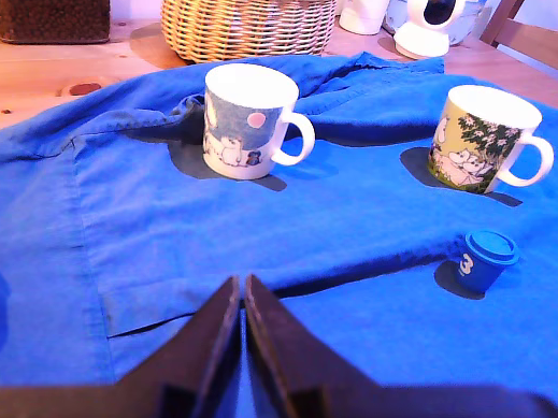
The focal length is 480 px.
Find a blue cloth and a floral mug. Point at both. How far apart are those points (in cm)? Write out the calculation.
Blue cloth: at (71, 238), depth ≈ 35.9 cm
Floral mug: at (487, 125), depth ≈ 43.3 cm
Difference in the image plane ≈ 35.9 cm
Depth difference = 43.3 - 35.9 = 7.4 cm
Straight-line distance = √(difference in the image plane² + depth difference²) = √(35.9² + 7.4²) = 36.7 cm
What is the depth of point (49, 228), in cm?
36.4
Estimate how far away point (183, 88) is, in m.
0.510
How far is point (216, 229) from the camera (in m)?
0.387
